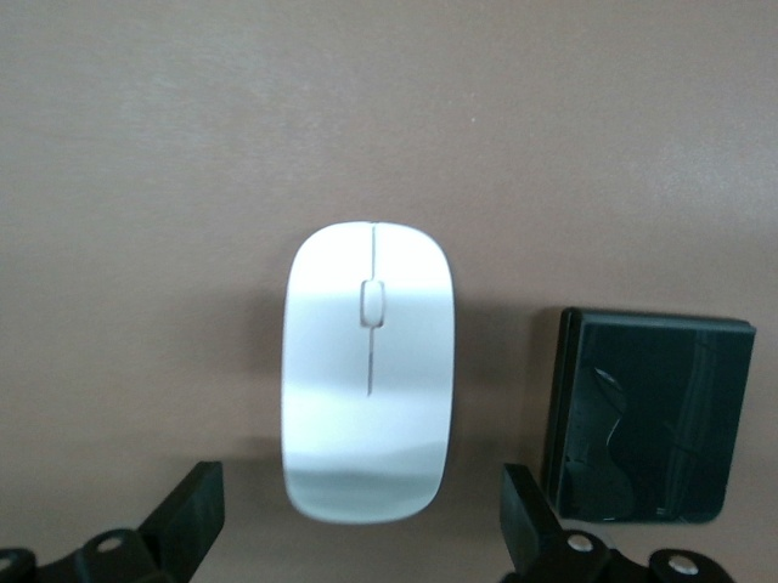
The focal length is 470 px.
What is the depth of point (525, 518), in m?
0.12
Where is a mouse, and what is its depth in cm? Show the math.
Location: (368, 309)
Edges: (363, 523), (371, 223)
Size in the image = √((371 − 363)² + (523 − 223)²) = 300 px
Physical size ≈ 11.0 cm
Distance from the camera = focal length × physical size ÷ size in the image = 470 × 11.0 ÷ 300 = 17.2 cm
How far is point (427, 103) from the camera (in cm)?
16.7
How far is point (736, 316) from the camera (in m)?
0.19
